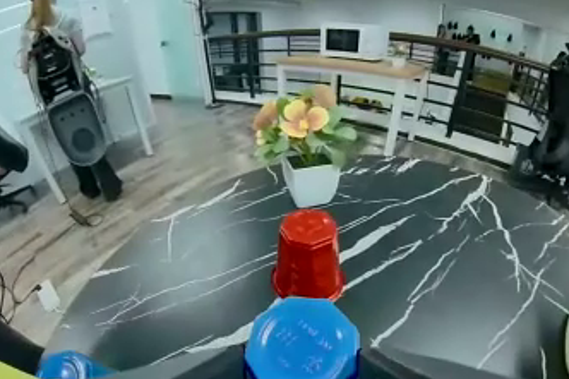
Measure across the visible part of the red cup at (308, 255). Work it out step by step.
Actual size ≈ 5.3 cm
Edge pixels: (278, 255), (338, 255)
Size in pixels = 338 - 278 = 60 px
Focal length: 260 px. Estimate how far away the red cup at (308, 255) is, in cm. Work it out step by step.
Depth = focal length × actual size / size in pixels = 260 × 5.3 / 60 = 23.0 cm
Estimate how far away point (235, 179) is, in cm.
44.5
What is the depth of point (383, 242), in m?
0.319
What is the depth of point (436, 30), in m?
3.304
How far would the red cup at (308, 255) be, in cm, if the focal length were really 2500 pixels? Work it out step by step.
Depth = focal length × actual size / size in pixels = 2500 × 5.3 / 60 = 220.8 cm
